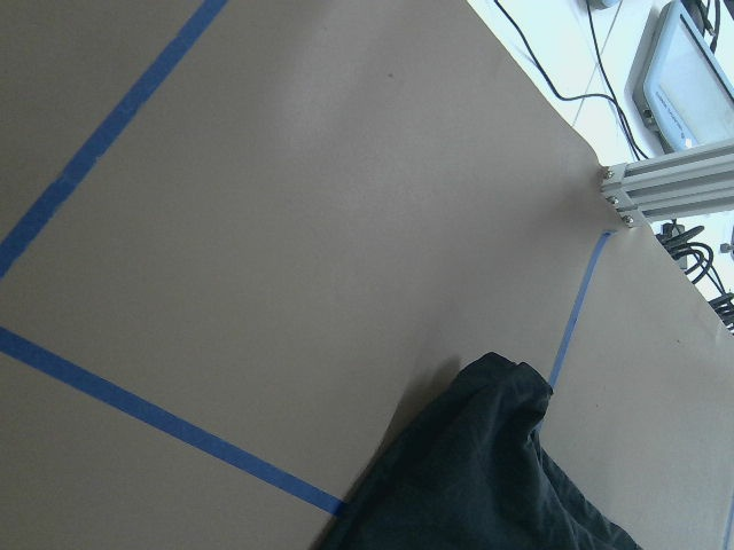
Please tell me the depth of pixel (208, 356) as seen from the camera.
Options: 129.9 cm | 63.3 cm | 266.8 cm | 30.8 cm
30.8 cm
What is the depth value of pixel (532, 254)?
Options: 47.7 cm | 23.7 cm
47.7 cm
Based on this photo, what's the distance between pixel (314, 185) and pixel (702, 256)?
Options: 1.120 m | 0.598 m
0.598 m
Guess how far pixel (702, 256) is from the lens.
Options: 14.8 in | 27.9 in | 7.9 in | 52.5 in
27.9 in
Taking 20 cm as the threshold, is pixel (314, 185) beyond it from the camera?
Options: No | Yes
Yes
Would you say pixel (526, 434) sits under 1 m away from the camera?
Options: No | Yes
Yes
